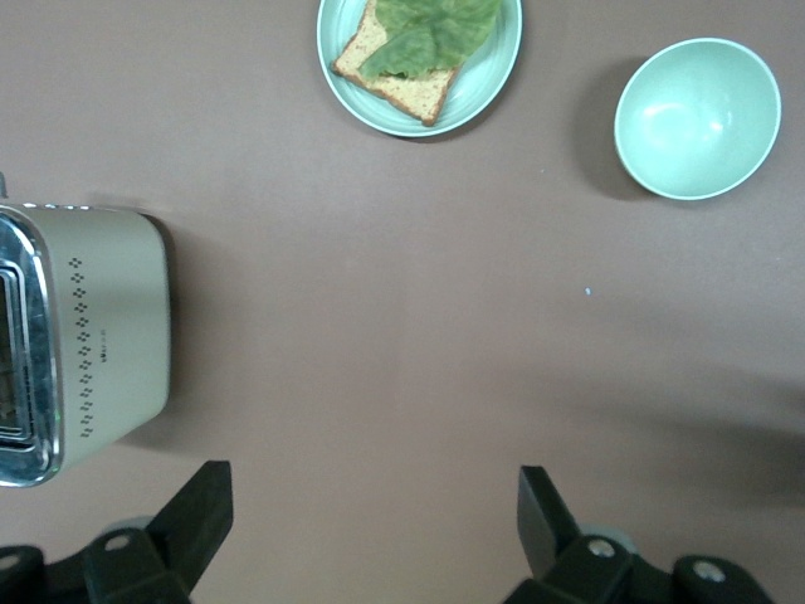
1. Figure out whether the toaster lies left or right of the hand.
Left, as far as I can tell.
2. How much lateral travel brings the tool tip in line with the leaf? Use m. Round it.
For the leaf: 0.04 metres right.
3. Tell me whether the jaws would still fall short of the leaf once pushed 0.59 metres along their axis.
No
4. How much does the wrist need to advance for the fingertips to be even with the toaster? Use m. Round it.
Still 0.27 metres.
